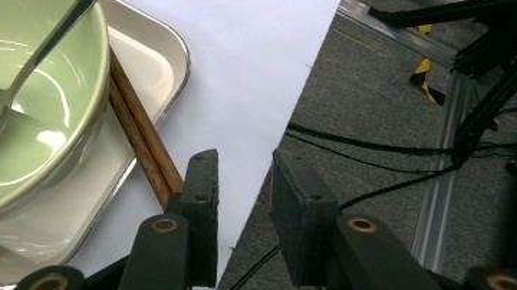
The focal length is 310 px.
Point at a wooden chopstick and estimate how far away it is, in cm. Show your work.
Position in the image: (152, 157)
Opposite edges: (127, 133), (150, 122)
Apparent size = √((150 - 127)² + (133 - 122)²) = 25 px
True size ≈ 1.3 cm
Depth = focal length · true size / apparent size = 310 · 1.3 / 25 = 16.1 cm
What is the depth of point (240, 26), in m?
0.203
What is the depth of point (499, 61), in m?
0.956
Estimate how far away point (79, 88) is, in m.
0.149
